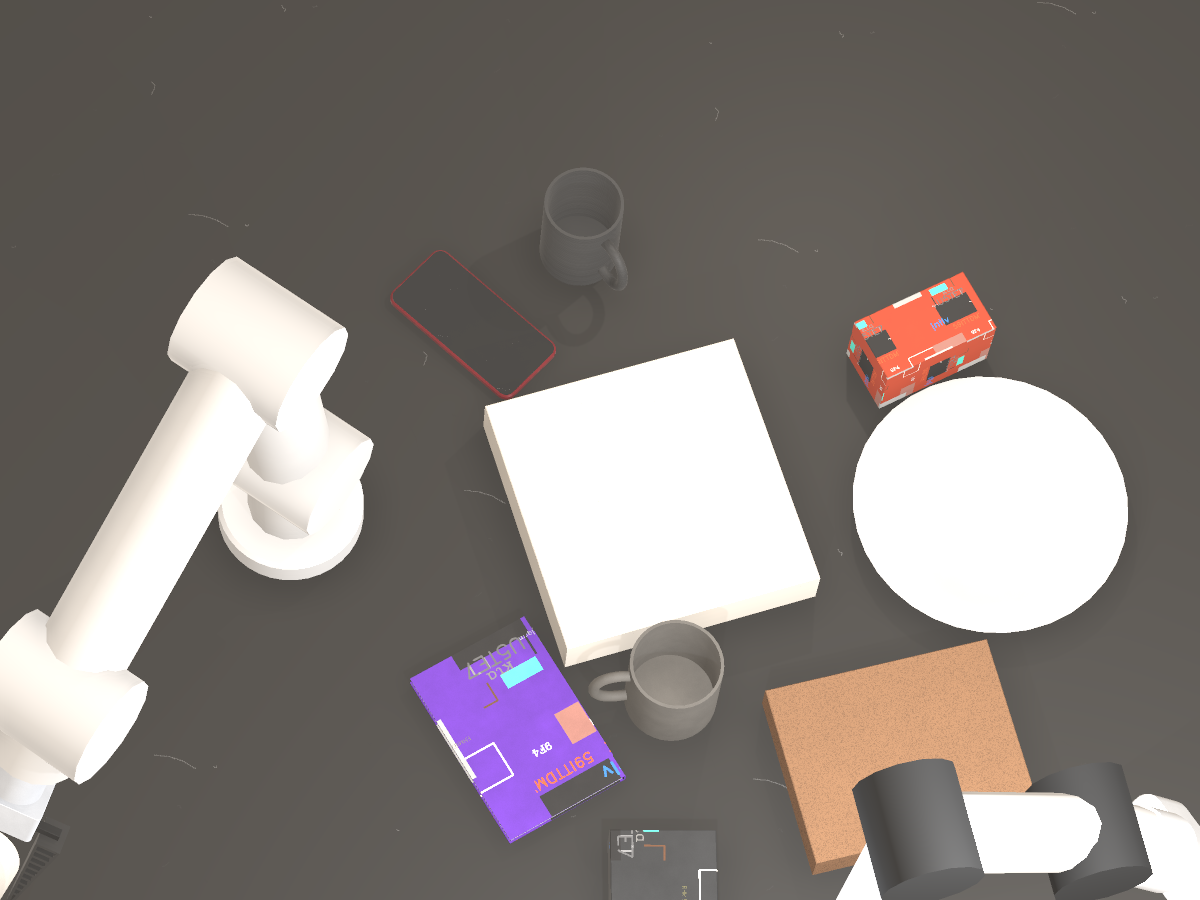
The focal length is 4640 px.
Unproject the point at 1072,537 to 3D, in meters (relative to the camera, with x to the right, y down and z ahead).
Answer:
(0.449, 0.083, 4.415)

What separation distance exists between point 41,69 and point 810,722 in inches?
39.56

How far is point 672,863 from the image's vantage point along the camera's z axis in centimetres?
423.4

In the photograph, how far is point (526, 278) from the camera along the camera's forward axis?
449.6 centimetres

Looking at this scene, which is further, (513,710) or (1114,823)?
(513,710)

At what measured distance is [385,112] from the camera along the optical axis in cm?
455.7

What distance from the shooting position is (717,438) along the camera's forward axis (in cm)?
438.8

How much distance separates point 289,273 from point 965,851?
3.550 ft

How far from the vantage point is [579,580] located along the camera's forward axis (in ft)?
14.186

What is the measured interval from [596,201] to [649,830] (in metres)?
0.636

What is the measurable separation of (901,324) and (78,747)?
960 millimetres

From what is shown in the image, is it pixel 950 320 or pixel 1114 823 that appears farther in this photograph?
pixel 950 320

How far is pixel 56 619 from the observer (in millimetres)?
3937

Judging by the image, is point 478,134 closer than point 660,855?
No

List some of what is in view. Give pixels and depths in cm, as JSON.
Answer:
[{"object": "book", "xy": [517, 729], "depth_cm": 430.4}]

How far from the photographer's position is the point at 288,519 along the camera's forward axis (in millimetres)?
4236

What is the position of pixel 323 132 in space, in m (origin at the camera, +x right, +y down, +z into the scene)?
(-0.271, -0.311, 4.545)

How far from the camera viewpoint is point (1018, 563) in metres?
4.404
